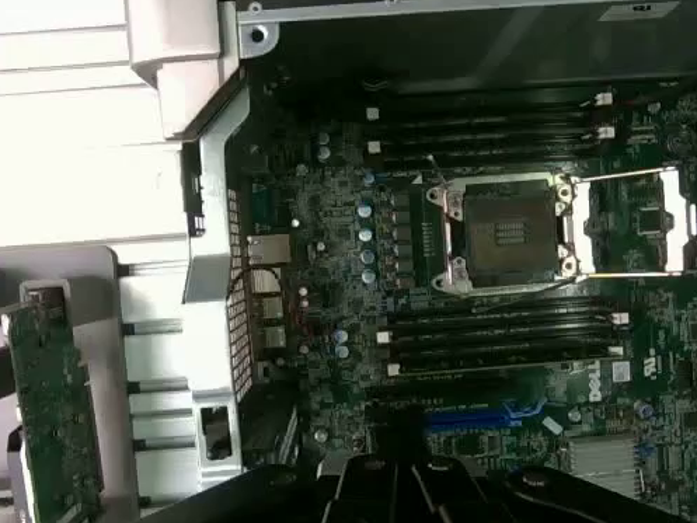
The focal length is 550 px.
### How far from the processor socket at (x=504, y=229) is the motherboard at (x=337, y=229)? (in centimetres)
Somewhere around 10.5 cm.

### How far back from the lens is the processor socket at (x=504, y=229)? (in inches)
About 13.7 in.

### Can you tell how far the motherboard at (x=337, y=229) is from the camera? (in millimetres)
It's roughly 350 mm from the lens.

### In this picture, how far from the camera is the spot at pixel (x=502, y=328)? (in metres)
Somewhere near 0.349 m.

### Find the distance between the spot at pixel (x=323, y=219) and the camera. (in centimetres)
Close to 35.0 cm.

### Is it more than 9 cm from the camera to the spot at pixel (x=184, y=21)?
yes

